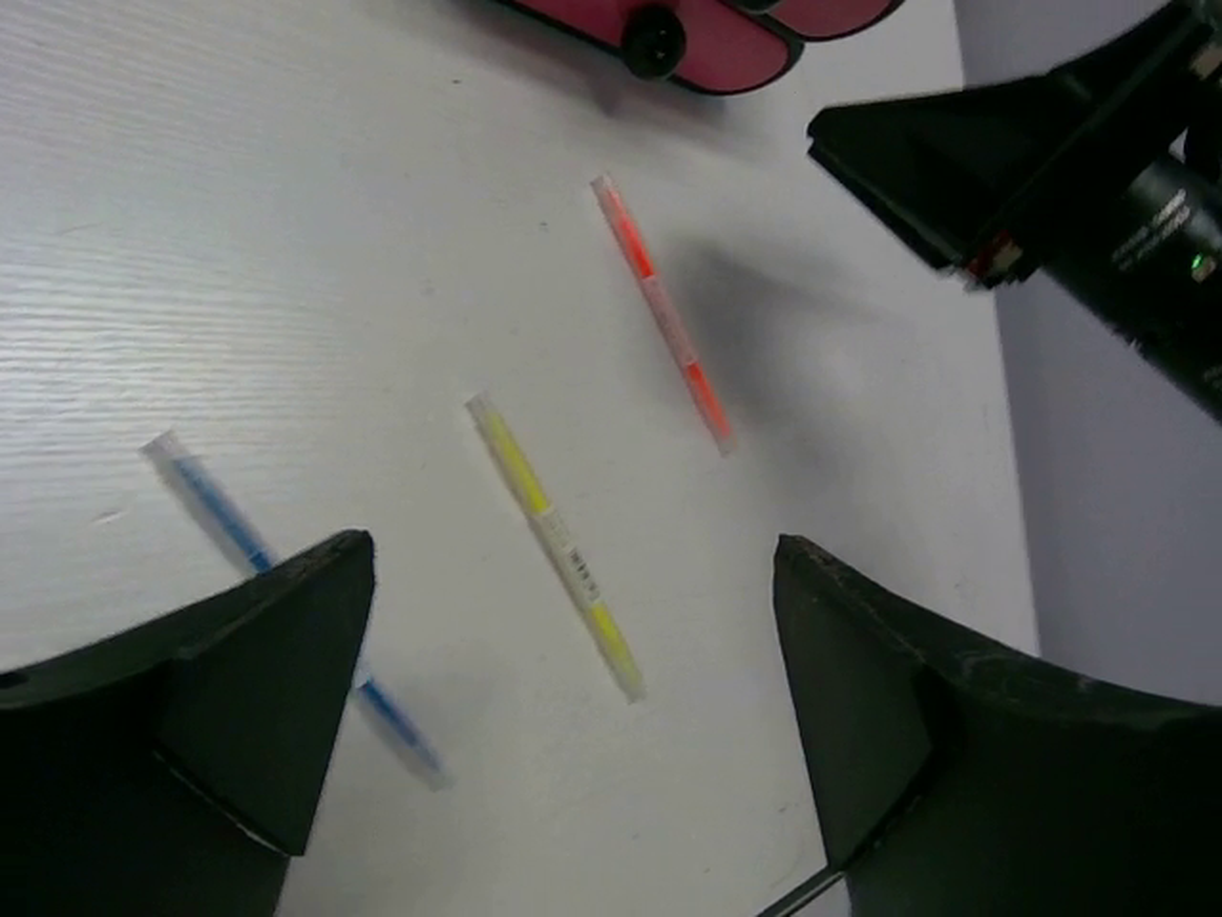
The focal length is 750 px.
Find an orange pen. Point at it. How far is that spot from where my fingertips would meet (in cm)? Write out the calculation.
Where the fingertips would meet: pixel (569, 550), depth ≈ 14.9 cm
Orange pen: pixel (617, 214), depth ≈ 35.9 cm
Forward = object depth - fingertip depth = 35.9 - 14.9 = 21.0 cm
Right of the fingertips ≈ 1.5 cm
Down from the fingertips ≈ -13.7 cm
Distance = sqrt(forward^2 + right^2 + down^2) = sqrt(21.0^2 + 1.5^2 + (-13.7)^2) = 25.1 cm
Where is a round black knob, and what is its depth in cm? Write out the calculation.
Position in the image: (655, 37)
Opposite edges: (621, 42), (684, 42)
Size in the image = 684 - 621 = 63 px
True size ≈ 2.8 cm
Depth = focal length * true size / size in the image = 750 * 2.8 / 63 = 33.3 cm
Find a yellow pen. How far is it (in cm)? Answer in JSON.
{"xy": [548, 526], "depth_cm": 31.0}
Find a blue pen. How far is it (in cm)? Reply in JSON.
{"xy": [197, 488], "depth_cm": 22.8}
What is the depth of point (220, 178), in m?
0.241
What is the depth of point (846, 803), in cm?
10.5
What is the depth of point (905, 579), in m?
0.511
